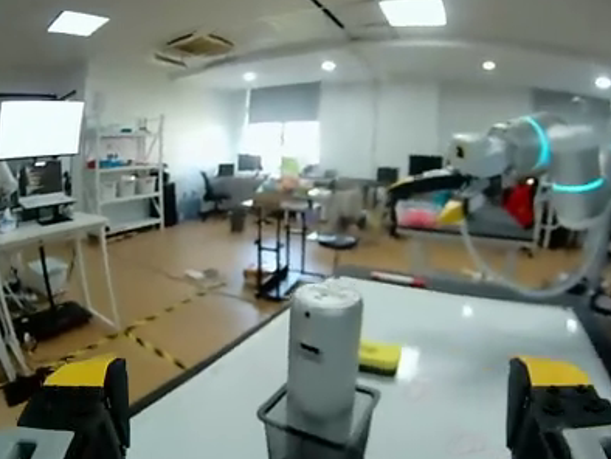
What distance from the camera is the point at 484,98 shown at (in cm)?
418.7

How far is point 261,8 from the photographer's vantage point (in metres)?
2.750

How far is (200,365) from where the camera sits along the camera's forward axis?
42.9 cm

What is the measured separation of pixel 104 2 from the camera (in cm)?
209.8

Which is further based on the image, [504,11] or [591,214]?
[504,11]

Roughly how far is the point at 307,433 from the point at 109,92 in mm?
5174

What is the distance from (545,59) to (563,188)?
154.53 inches

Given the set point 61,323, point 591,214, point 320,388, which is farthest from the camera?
point 61,323

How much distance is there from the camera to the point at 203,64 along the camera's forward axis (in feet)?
14.845

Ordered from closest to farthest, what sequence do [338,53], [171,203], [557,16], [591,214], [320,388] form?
[320,388] < [591,214] < [557,16] < [338,53] < [171,203]

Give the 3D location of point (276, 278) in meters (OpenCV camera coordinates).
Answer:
(-0.237, 0.403, 2.682)

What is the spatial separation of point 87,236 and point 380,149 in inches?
184.34

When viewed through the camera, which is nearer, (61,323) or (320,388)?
(320,388)

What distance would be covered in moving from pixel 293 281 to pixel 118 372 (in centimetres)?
275.0

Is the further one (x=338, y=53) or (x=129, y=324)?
(x=338, y=53)

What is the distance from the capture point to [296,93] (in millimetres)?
5245

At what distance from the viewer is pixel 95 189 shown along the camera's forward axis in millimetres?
3786

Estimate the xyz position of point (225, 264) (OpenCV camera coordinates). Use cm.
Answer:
(-81.7, 35.8, 328.5)

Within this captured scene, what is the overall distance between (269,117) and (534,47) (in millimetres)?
4325

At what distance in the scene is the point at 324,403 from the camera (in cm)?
20.9

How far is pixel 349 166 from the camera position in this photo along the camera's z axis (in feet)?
17.004

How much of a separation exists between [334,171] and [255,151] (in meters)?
1.505

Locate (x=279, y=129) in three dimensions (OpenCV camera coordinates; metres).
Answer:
(-0.452, -1.723, 5.486)
